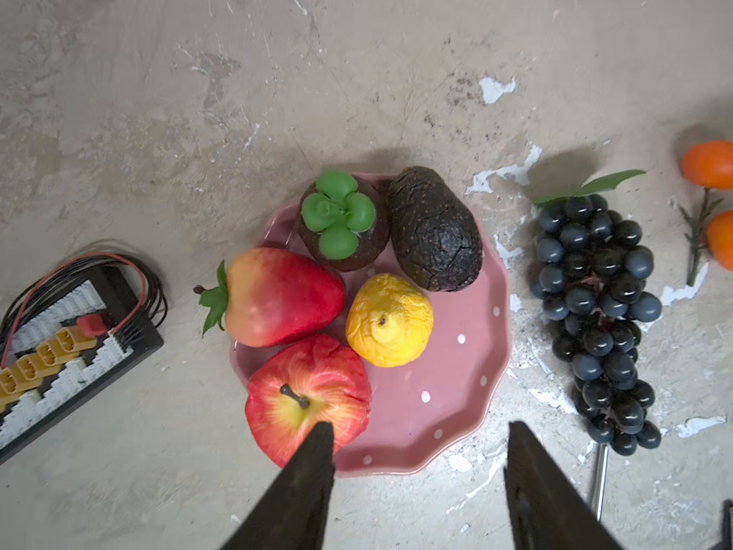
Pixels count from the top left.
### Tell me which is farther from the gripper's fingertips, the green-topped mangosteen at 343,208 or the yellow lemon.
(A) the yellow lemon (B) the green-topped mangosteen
B

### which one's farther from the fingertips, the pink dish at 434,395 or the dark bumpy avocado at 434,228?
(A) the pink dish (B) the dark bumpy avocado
A

